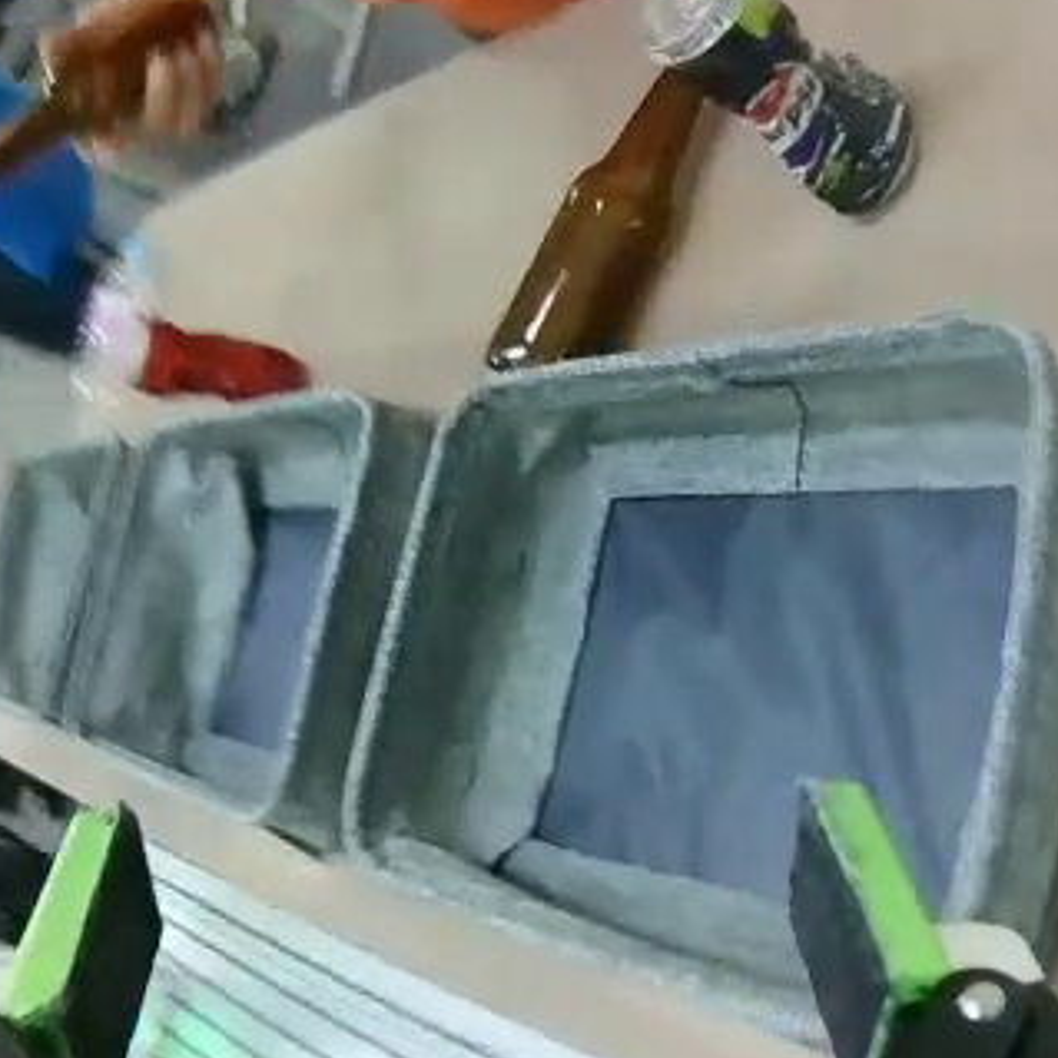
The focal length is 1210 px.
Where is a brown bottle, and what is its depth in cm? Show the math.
Position in the image: (588, 280)
Edges: (557, 208), (661, 261)
Apparent span = sqrt((661 - 557)**2 + (261 - 208)**2) = 117 px
Real span ~ 6.0 cm
Distance from the camera = focal length * real span / apparent span = 1210 * 6.0 / 117 = 62.1 cm
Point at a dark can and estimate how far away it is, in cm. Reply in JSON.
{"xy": [840, 124], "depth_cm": 47.6}
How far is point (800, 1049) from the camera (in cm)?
39.9
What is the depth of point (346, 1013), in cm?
80.7
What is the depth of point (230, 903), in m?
0.965
